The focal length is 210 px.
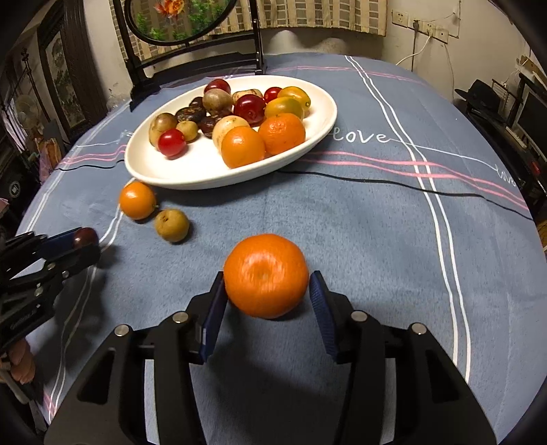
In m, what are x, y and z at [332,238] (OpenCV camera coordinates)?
(0.042, 0.010, 0.141)

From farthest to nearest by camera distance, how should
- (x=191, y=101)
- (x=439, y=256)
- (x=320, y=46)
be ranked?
(x=320, y=46) → (x=191, y=101) → (x=439, y=256)

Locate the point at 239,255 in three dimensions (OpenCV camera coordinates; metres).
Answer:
(-0.015, 0.015, 0.099)

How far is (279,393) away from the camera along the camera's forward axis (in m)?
0.088

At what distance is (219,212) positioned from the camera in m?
0.167

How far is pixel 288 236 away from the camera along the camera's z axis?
5.75 inches

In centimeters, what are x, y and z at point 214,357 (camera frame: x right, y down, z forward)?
(-3.3, 7.9, 10.3)

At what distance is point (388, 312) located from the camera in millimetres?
107

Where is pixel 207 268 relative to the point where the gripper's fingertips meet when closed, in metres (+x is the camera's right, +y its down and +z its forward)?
(-0.045, -0.006, 0.010)

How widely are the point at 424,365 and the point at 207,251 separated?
5.72 inches

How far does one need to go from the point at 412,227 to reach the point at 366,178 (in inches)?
2.32

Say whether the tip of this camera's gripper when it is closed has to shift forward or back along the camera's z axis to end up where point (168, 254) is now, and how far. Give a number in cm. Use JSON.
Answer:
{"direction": "forward", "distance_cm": 2.1}

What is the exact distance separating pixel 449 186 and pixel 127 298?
0.989 ft

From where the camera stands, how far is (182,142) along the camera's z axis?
8.00 inches

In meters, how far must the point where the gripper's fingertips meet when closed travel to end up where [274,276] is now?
0.039

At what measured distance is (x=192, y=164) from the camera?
20.1 centimetres

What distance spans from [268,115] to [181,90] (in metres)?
0.344

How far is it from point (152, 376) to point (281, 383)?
0.084 m

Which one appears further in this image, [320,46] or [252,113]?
[320,46]

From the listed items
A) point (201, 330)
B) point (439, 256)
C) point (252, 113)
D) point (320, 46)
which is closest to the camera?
point (201, 330)

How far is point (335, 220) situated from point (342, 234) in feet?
0.039

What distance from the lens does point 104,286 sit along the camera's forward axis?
0.134m

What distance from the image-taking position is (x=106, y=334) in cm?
10.9

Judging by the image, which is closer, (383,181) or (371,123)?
(383,181)

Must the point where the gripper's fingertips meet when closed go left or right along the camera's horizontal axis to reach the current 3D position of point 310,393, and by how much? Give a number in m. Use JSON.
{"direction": "right", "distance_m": 0.021}

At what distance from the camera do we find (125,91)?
999mm

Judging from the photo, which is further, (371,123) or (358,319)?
(371,123)
